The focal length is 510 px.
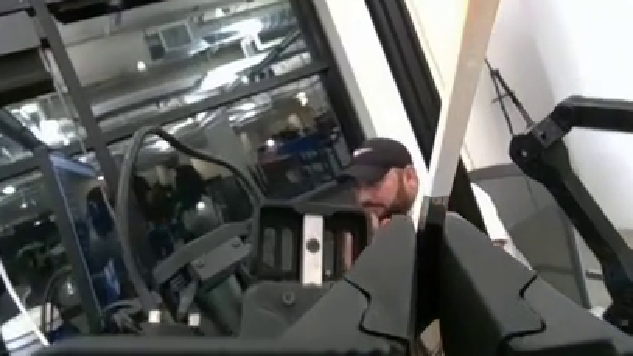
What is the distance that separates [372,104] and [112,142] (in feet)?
5.42

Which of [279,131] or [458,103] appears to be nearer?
[458,103]

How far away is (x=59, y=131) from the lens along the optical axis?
3.08 m

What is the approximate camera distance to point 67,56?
2959 millimetres

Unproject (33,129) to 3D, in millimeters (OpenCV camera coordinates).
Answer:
(-1633, -284, 3039)

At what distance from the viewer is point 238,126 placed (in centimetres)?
352.6

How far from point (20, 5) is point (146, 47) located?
73.5 cm

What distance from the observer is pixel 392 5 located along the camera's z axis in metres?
0.55

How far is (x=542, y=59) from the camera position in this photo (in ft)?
9.89

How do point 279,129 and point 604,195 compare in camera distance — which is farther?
point 279,129

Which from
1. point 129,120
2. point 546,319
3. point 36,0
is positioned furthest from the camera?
point 129,120

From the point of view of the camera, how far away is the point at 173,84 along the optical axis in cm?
336.6

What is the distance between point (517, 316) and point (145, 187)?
3.54 meters

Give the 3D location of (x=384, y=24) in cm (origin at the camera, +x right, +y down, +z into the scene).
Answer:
(7.8, -17.4, 55.7)

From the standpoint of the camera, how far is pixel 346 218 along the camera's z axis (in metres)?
0.26

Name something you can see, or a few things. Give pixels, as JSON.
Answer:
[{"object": "dark cap", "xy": [384, 157]}]

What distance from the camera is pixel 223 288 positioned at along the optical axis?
1.046 ft

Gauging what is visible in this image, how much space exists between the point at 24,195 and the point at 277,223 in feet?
10.54
